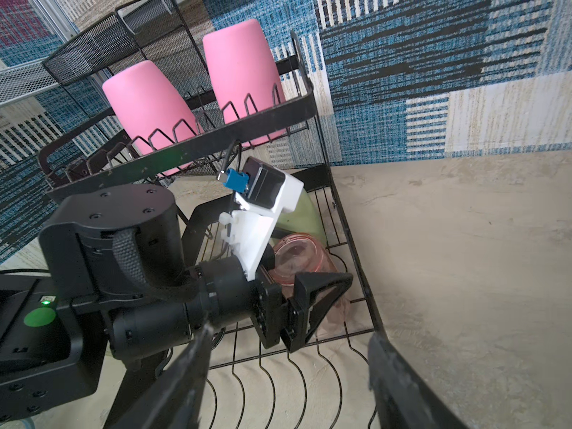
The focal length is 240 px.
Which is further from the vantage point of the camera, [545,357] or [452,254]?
[452,254]

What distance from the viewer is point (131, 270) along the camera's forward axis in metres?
0.143

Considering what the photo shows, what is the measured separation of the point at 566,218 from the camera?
307 mm

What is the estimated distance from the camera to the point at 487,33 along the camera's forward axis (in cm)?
35.6

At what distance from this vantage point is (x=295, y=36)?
0.989ft

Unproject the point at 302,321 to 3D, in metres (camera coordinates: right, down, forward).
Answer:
(0.015, 0.086, 0.207)

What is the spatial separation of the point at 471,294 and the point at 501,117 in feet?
1.050

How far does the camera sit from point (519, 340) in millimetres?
240

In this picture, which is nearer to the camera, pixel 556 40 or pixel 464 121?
pixel 556 40

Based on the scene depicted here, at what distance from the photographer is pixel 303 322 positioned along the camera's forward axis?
0.679ft

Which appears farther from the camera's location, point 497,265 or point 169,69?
point 169,69

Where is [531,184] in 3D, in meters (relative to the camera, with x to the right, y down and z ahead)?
(0.373, -0.043, 0.358)

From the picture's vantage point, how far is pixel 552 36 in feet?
1.090

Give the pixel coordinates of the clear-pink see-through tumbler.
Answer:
[299, 260]

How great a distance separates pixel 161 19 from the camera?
466mm

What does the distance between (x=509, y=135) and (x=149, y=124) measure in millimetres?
573

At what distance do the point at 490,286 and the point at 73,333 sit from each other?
0.399m

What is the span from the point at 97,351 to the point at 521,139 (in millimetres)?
640
